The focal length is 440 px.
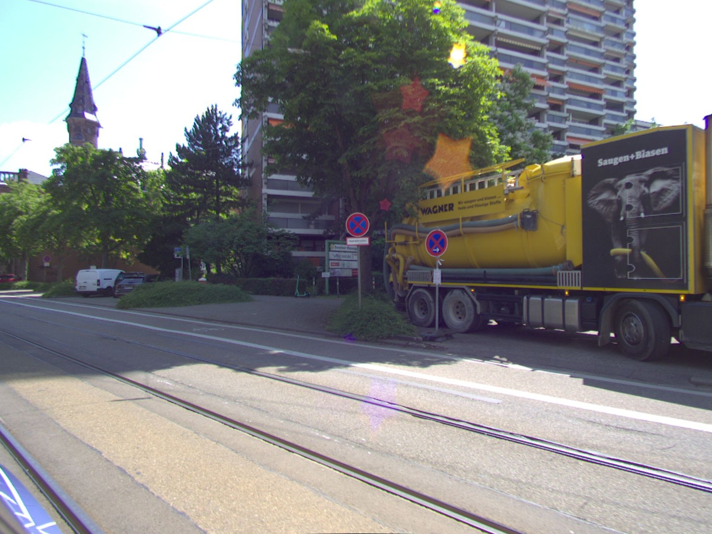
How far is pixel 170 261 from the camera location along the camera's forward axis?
35410 millimetres

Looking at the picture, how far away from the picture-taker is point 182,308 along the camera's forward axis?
19332 mm

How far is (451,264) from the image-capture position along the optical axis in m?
11.6

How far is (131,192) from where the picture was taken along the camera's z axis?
1303 inches

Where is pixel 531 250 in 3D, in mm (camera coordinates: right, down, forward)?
(3770, -342, 9470)

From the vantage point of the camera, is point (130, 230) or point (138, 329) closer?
point (138, 329)

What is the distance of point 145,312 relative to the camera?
1841cm

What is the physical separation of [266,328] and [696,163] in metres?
10.4

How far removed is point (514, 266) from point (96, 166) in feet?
101

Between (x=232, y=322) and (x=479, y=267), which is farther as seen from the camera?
(x=232, y=322)

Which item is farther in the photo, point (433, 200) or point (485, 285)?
point (433, 200)

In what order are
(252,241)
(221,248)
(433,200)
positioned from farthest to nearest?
1. (221,248)
2. (252,241)
3. (433,200)

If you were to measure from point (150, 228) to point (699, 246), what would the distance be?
34711 millimetres

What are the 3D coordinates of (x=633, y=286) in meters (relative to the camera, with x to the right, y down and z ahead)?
(4.75, 0.32, 7.53)

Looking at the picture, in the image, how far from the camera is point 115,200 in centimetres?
3371

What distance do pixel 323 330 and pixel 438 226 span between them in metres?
3.99

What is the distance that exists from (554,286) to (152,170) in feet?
119

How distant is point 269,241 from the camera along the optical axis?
28.2m

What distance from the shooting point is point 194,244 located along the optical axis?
30.1 metres

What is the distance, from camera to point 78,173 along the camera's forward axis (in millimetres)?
29887

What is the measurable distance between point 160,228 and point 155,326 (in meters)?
24.3

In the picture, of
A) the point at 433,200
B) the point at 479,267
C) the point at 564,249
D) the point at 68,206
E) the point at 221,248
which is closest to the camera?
the point at 564,249

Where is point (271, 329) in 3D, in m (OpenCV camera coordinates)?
(-2.38, 1.70, 12.54)
